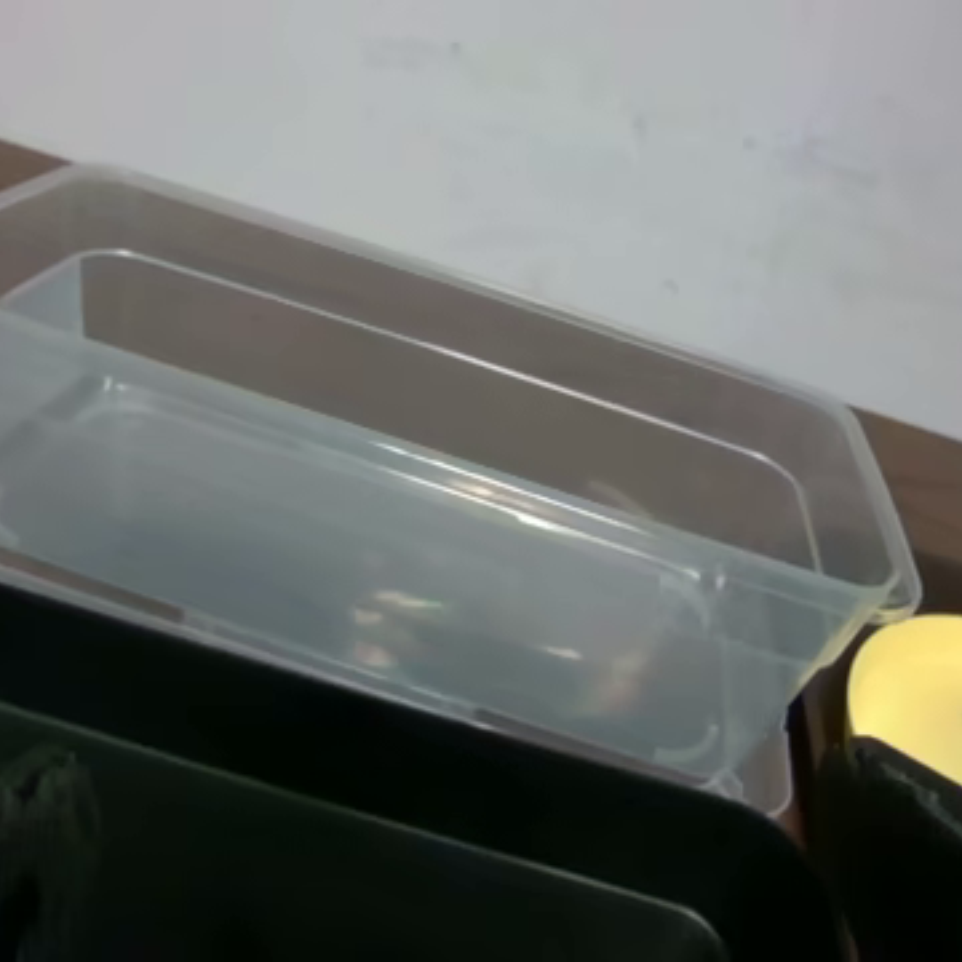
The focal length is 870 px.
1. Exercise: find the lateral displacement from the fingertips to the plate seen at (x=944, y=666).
right: 8.2 in
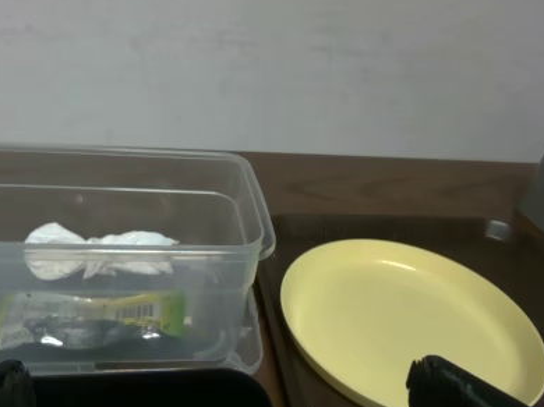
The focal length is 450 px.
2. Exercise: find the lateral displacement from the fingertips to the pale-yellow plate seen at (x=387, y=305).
right: 5.3 in
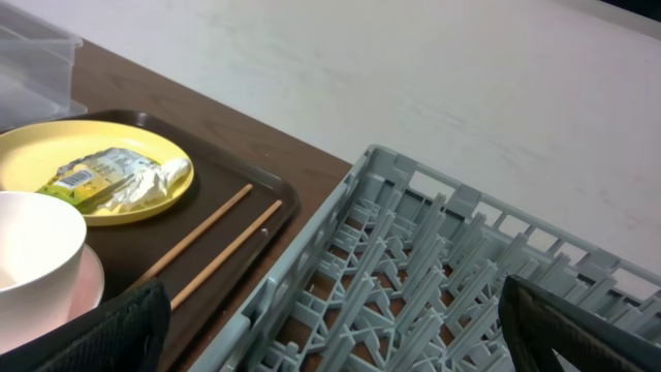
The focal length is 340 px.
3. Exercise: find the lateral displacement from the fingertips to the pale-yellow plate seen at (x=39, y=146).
left: 12.3 in
